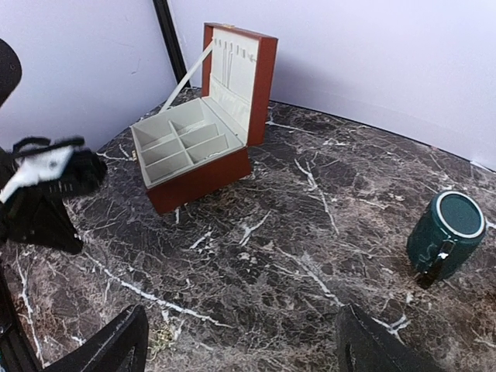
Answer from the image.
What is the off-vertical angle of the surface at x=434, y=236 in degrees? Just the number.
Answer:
5
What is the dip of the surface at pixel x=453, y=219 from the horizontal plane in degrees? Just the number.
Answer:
2
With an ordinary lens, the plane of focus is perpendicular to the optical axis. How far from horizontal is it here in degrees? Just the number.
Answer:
45
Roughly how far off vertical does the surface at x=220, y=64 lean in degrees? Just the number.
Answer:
16
